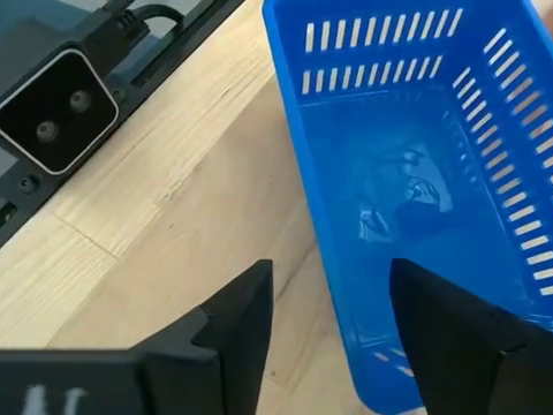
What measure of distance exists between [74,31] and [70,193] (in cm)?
6.8

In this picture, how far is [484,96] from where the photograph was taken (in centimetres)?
17.4

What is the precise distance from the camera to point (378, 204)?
0.174 metres

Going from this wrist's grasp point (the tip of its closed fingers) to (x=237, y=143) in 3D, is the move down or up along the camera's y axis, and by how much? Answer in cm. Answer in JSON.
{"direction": "up", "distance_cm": 5.1}

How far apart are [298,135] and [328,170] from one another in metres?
0.060

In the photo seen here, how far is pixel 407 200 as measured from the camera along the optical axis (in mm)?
176

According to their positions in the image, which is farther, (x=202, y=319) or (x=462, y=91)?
(x=462, y=91)

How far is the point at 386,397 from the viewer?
0.311 ft

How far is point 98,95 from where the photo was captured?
0.527 ft

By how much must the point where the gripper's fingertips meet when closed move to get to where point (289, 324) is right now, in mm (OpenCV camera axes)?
(-11, 29, 46)

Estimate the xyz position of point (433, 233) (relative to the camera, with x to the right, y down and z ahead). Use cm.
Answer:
(7.3, 1.2, 17.0)

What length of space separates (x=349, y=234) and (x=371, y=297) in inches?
1.16

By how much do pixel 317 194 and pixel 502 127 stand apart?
4.32 inches

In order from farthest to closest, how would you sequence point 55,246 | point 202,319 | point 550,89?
point 55,246 > point 550,89 > point 202,319

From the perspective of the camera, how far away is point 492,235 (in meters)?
0.170

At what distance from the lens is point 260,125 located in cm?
18.9

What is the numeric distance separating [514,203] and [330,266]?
11.8 cm

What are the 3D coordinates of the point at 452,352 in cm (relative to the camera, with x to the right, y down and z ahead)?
(3.4, 2.8, 7.0)

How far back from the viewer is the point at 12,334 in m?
0.151

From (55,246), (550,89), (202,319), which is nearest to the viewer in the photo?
(202,319)

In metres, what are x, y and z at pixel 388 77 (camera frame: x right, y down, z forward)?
(0.058, -0.067, 0.190)

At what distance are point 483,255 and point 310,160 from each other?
0.341ft

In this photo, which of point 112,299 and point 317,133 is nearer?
point 112,299

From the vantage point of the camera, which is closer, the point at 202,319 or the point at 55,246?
the point at 202,319

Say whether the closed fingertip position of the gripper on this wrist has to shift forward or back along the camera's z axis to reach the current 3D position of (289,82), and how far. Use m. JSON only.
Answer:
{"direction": "forward", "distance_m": 0.021}

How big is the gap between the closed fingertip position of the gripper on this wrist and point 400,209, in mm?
80

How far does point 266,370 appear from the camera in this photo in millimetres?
148
